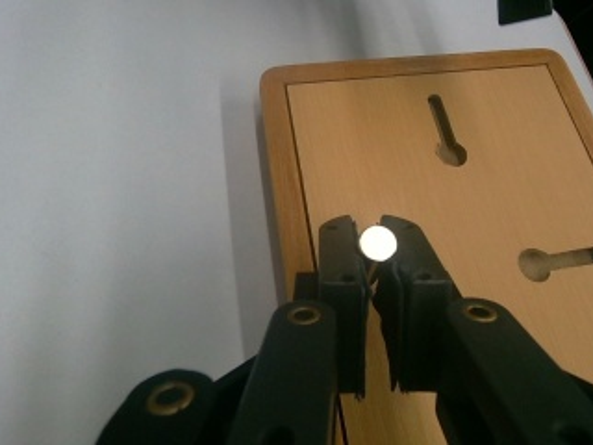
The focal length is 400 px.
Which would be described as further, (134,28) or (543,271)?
(134,28)

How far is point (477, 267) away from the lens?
0.327 ft

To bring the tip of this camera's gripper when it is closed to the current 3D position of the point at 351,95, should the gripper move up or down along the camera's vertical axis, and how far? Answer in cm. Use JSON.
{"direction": "up", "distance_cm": 4.9}

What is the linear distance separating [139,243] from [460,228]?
0.092 m

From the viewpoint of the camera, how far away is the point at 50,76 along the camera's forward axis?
0.128m

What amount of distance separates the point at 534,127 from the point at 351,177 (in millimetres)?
67

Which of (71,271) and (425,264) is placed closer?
(425,264)

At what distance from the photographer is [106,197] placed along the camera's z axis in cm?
12.2

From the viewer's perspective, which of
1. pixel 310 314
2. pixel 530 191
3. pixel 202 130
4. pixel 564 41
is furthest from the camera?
pixel 564 41

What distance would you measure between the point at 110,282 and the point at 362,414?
0.245 ft

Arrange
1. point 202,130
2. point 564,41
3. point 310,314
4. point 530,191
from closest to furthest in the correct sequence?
point 310,314 → point 530,191 → point 202,130 → point 564,41

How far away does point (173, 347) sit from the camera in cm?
11.5

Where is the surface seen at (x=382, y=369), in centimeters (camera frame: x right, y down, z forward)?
(2.0, 3.4, 9.1)

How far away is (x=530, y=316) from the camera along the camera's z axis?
0.306ft

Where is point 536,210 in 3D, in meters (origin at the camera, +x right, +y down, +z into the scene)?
(0.069, -0.003, 0.110)

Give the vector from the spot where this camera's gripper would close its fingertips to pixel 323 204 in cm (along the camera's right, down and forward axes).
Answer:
(-1.1, -1.1, 0.1)

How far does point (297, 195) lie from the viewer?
113mm

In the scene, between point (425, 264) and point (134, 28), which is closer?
point (425, 264)

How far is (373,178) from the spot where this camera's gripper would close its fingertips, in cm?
2.1

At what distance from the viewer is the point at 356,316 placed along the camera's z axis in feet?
0.248

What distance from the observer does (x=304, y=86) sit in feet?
0.440

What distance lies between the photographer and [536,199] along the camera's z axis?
4.43 inches

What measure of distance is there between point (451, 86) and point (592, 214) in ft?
0.203

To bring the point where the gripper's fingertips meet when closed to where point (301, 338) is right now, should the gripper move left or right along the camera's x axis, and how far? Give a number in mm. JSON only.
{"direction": "left", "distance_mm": 18}

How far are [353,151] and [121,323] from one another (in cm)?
8.1

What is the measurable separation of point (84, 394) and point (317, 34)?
0.592 feet

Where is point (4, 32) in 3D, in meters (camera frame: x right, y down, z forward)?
(-0.086, -0.056, 0.126)
